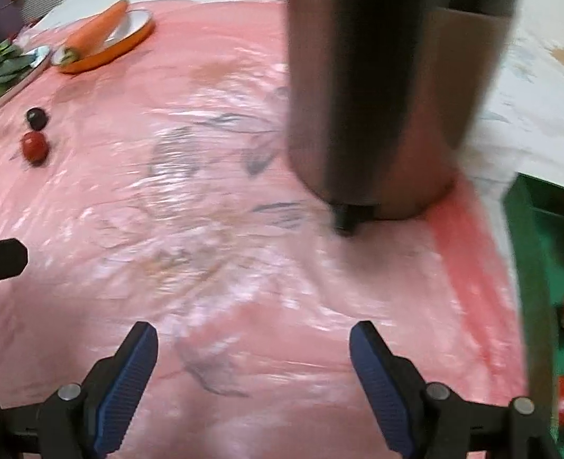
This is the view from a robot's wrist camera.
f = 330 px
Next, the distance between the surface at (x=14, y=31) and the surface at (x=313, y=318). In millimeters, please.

I'd say 2366mm.

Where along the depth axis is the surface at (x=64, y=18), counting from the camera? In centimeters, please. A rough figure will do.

Depth: 52cm.

